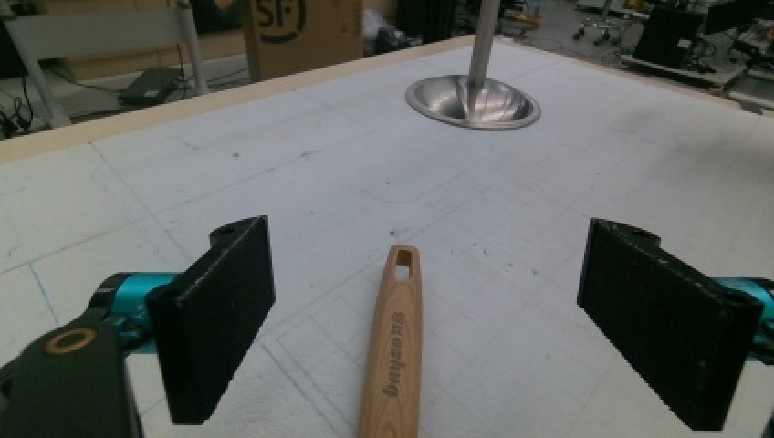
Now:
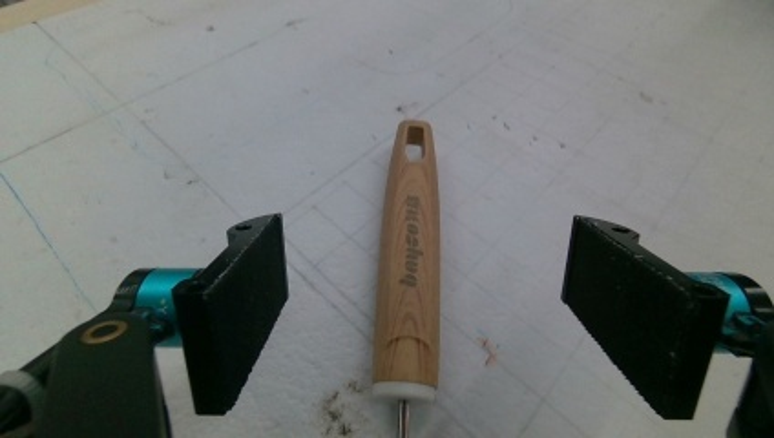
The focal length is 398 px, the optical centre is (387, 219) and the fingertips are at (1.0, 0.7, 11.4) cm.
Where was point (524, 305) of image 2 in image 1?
[498, 422]
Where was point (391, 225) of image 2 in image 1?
[378, 337]
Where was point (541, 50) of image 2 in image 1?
[516, 188]
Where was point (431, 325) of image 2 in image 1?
[409, 436]
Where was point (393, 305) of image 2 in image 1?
[375, 414]
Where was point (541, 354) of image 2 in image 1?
out of view
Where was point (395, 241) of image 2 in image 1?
[381, 353]
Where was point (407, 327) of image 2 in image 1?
[387, 436]
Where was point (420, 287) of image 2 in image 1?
[401, 398]
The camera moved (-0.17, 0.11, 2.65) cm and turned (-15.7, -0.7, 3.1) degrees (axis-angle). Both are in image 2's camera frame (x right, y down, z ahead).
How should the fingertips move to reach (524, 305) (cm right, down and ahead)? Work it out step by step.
Same point in image 1: (498, 422)
Lens distortion: small
Corrected for the turn = (498, 422) rotated by (15.7, 0.7, -3.1) degrees = (500, 294)
Shift in x = 500 − 524 = -24 px
Pixels from centre = 500 − 387 = 113 px
Depth = (focal length × move right − pixels from centre × move ahead) ÷ shift = (398 × (-0.17) − 113 × 2.65) ÷ (-24) = (-67.66 − 299.45) ÷ (-24) = -367.11 ÷ (-24) = 15.3 cm
Right of the camera = (x − centre x) × depth ÷ focal length = (524 − 387) × 15.3 ÷ 398 = 5.3 cm
Down from the camera = (y − centre y) × depth ÷ focal length = (305 − 219) × 15.3 ÷ 398 = 3.3 cm
Offset = (right, down, depth) − fingertips = (5.3, 3.3, 15.3) − (1.0, 0.7, 11.4) = (4.3, 2.6, 3.9) cm
Would the fingertips close on that exact spot? no
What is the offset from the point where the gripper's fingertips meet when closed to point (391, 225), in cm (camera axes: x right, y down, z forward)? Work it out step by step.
Same point in image 1: (378, 337)
Lens distortion: small
Corrected for the turn = (378, 337) rotated by (15.7, 0.7, -3.1) degrees = (386, 225)
Shift in x = 386 − 391 = -5 px, too small to triangulate
Depth by eye ≈ 15.9 cm
Right of the camera = (x − centre x) × depth ÷ focal length = (391 − 387) × 15.9 ÷ 398 = 0.2 cm
Down from the camera = (y − centre y) × depth ÷ focal length = (225 − 219) × 15.9 ÷ 398 = 0.2 cm
Offset = (right, down, depth) − fingertips = (0.2, 0.2, 15.9) − (1.0, 0.7, 11.4) = (-0.8, -0.5, 4.5) cm
Would the fingertips close on that exact spot? no
